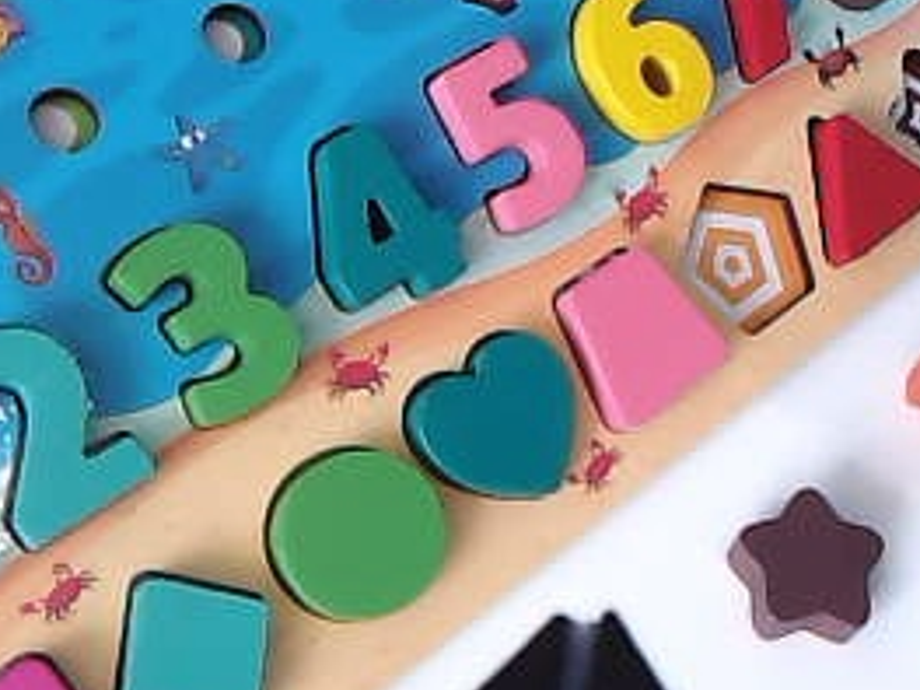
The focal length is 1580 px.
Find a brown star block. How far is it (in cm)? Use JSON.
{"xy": [806, 562], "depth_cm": 34.9}
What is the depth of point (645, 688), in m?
0.121
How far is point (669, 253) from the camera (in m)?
0.362
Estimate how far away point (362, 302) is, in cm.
32.3
